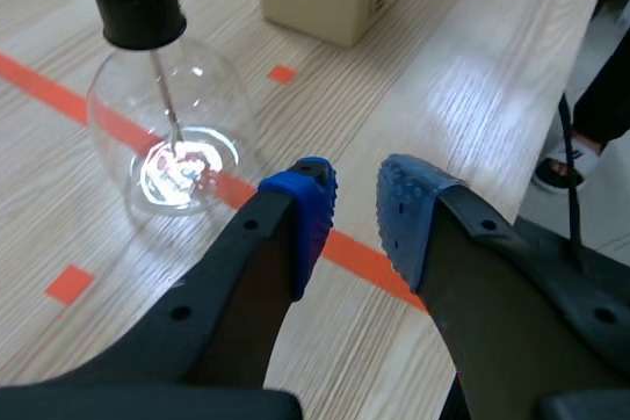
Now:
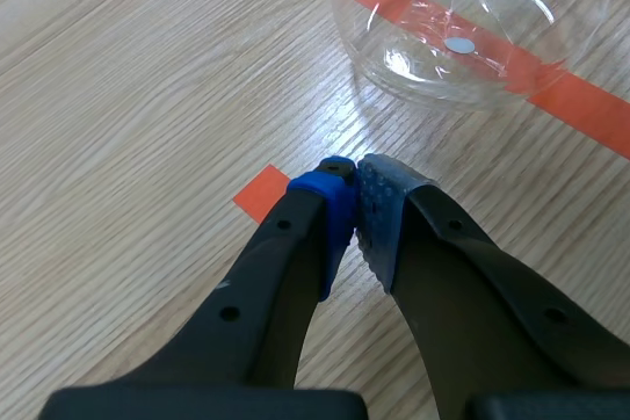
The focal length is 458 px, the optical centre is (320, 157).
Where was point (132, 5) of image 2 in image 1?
out of view
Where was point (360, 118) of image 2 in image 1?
[130, 225]
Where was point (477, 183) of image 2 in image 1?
[198, 255]
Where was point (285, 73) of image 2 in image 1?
[78, 202]
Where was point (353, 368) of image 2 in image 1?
hidden
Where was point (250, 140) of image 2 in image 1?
[54, 251]
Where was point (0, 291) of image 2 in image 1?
out of view
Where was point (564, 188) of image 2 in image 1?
hidden
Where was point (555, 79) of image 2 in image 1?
[241, 190]
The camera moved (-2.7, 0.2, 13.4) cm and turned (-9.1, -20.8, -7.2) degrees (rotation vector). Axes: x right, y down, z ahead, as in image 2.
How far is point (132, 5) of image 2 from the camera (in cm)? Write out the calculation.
In image 1: out of view, so can't triangulate
Depth by eye: about 24.5 cm
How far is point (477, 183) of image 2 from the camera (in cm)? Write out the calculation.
In image 1: (198, 255)
Lens distortion: small
Corrected for the turn = (198, 255) rotated by (9.1, 20.8, 7.2) degrees = (362, 173)
Disparity in x = 362 - 477 = -115 px
Pixels from centre = 362 - 320 = 42 px
Depth = (focal length * move right - pixels from centre * move ahead) / disparity = (458 * (-2.7) - 42 * 13.4) / (-115) = (-1236.6 - 562.8) / (-115) = -1799.4 / (-115) = 15.6 cm
